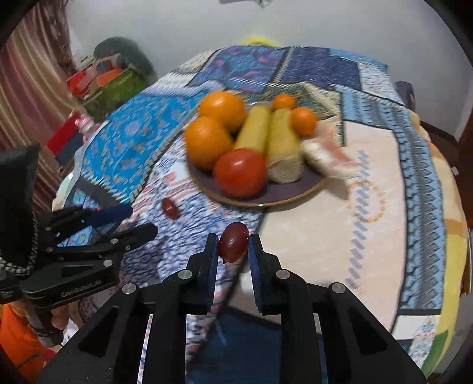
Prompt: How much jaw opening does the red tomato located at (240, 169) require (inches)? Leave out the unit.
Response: 2

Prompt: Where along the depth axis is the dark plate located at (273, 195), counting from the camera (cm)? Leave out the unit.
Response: 17

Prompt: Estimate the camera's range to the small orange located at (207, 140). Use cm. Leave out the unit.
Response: 18

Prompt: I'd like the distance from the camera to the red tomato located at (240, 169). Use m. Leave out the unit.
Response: 0.16

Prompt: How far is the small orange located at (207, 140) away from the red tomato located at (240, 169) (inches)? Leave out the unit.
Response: 2

